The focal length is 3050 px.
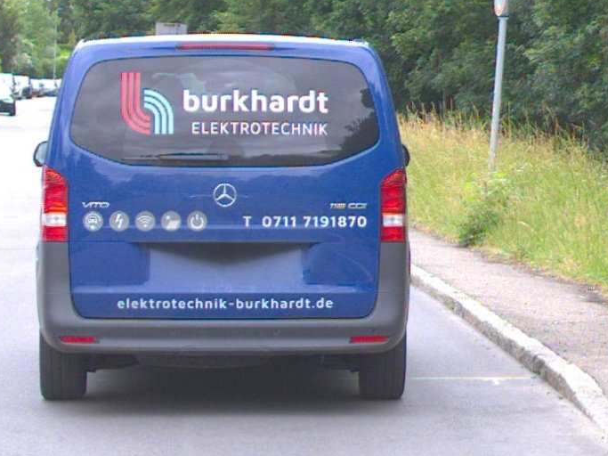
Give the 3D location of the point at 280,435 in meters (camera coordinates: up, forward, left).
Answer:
(-0.94, 14.04, 0.10)

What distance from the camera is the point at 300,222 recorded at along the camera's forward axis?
14.4m

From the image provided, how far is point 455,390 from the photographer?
16.2 metres

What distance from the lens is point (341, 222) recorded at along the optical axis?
1436cm

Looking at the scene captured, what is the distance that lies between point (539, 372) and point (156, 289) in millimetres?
3638

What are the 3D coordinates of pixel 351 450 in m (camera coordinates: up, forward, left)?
(-0.98, 13.62, -0.21)

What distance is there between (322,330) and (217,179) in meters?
0.86

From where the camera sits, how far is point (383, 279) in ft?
47.3

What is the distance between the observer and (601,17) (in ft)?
189

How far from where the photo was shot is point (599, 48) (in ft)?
190

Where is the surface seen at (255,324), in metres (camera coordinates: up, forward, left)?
(-0.45, 14.41, 0.23)

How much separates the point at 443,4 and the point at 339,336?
215 feet

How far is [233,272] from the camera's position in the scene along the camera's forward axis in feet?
47.1

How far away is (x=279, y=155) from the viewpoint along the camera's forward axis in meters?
14.4

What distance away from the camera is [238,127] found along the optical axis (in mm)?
14401

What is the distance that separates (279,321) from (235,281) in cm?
28
